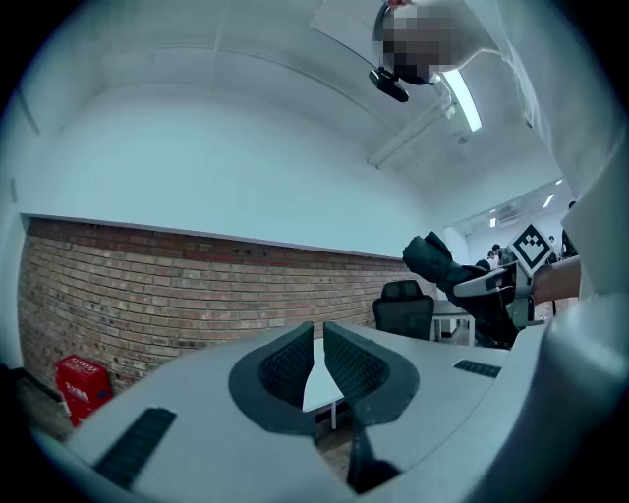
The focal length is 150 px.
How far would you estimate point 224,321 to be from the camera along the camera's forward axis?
757 millimetres

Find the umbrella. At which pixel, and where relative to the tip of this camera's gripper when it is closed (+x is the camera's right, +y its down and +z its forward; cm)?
(442,267), offset (23.3, -2.0, 11.8)

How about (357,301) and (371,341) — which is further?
(357,301)

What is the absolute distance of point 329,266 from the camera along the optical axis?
1216 millimetres

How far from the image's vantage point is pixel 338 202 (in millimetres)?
1290

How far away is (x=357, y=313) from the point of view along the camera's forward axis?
1.217m

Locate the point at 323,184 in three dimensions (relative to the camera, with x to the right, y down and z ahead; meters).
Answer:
(0.080, -0.595, 1.265)

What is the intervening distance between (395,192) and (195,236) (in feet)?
8.032

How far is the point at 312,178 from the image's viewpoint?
3.991 ft

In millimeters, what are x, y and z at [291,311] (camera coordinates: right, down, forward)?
(-161, 424, 966)

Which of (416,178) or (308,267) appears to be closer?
(308,267)

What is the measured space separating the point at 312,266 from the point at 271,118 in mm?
1535

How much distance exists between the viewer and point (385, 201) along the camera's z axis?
1.741m

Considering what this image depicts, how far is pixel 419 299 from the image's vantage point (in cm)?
101.4

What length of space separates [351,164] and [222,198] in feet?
4.798

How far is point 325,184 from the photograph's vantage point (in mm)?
1280

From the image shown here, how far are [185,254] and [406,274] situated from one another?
7.416ft

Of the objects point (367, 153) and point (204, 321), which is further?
point (367, 153)
